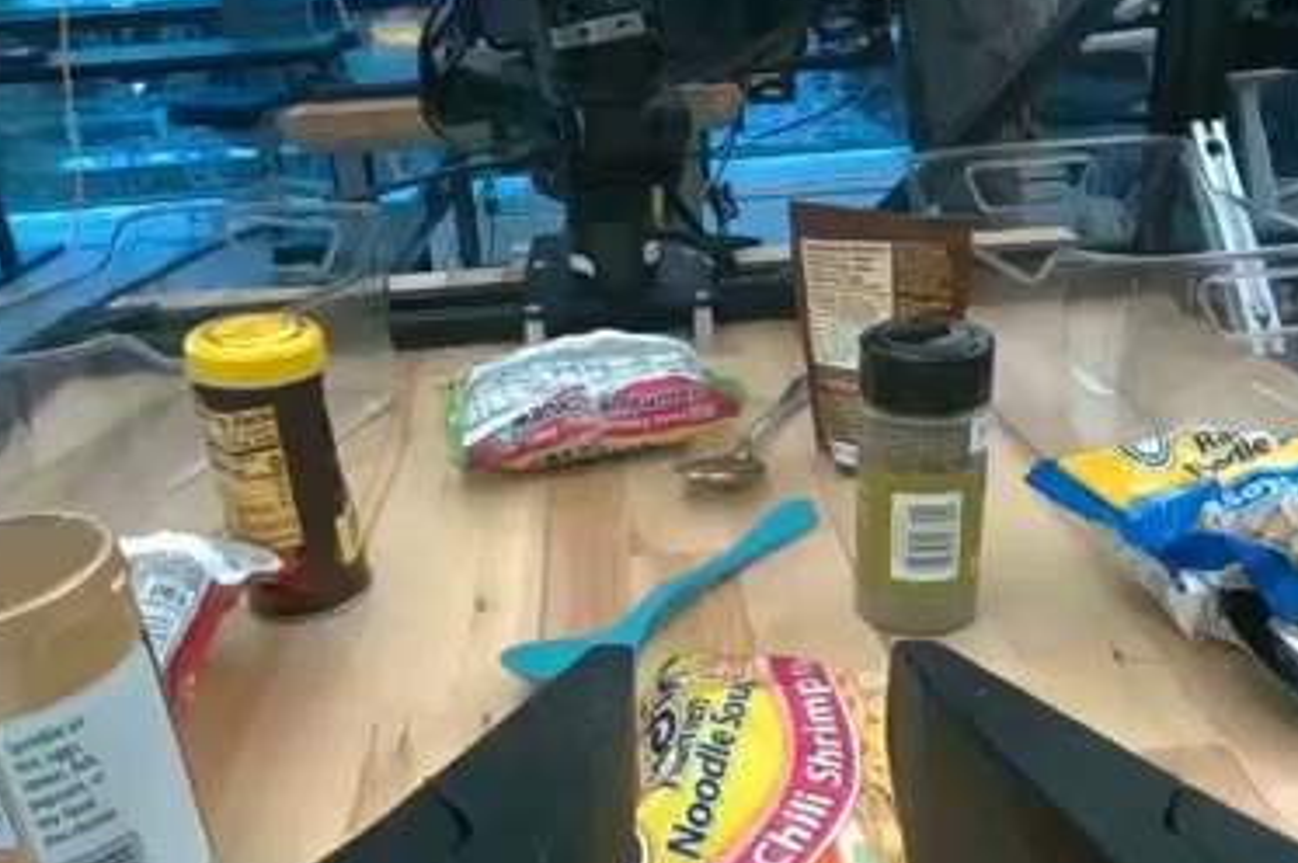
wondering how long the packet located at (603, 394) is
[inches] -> 5.1in
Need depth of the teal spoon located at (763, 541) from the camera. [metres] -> 0.467m
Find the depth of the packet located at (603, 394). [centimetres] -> 53.8cm
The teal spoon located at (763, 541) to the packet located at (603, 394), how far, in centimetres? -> 12.1cm
